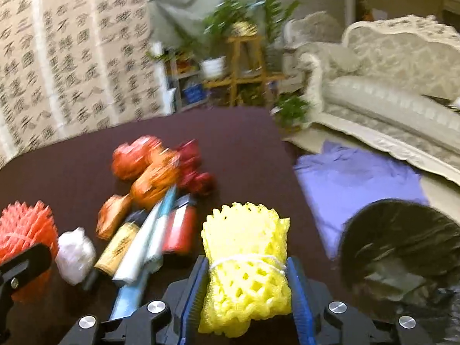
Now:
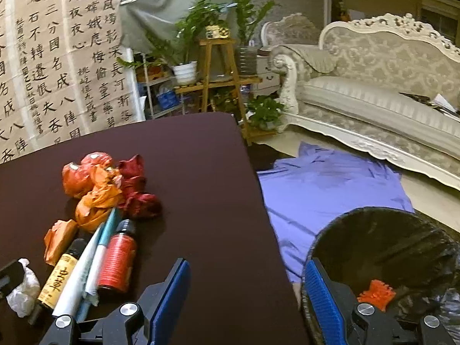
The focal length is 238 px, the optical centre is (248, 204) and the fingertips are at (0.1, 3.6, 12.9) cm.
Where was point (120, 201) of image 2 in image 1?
[178, 179]
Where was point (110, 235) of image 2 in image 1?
[171, 208]
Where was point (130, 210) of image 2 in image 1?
[191, 186]
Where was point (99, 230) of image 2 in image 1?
[160, 204]
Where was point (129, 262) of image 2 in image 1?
[193, 230]
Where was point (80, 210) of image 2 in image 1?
[140, 186]
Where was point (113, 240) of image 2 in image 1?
[174, 212]
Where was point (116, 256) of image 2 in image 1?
[180, 225]
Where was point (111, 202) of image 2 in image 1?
[170, 180]
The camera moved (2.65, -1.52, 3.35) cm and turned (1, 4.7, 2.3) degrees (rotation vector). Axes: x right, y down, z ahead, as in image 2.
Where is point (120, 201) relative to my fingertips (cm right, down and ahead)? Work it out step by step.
Same point in image 1: (178, 179)
Lens distortion: too large to triangulate
Depth by eye ≈ 20.0 cm
Right of the camera ≈ -12.0 cm
Down from the camera ≈ -0.3 cm
Offset = (right, down, depth) - fingertips = (-12.0, -0.3, 20.0) - (0.1, 3.6, 12.9) = (-12.1, -3.9, 7.1) cm
Would closing now pinch that exact spot? no
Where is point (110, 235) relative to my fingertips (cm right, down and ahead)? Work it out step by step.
Same point in image 1: (171, 208)
Lens distortion: too large to triangulate
Depth by eye ≈ 17.2 cm
Right of the camera ≈ -11.5 cm
Down from the camera ≈ 2.6 cm
Offset = (right, down, depth) - fingertips = (-11.5, 2.6, 17.2) - (0.1, 3.6, 12.9) = (-11.6, -1.0, 4.3) cm
Would closing now pinch that exact spot? no
